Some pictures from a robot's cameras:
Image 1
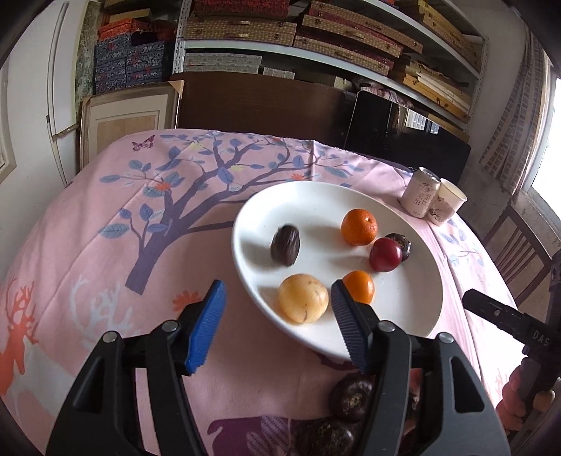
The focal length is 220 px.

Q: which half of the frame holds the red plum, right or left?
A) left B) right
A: B
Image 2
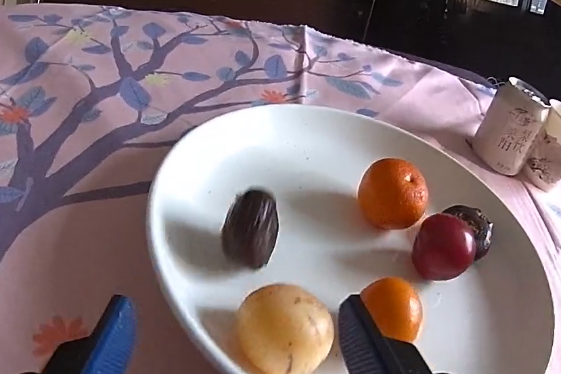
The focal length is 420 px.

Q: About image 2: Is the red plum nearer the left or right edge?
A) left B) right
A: B
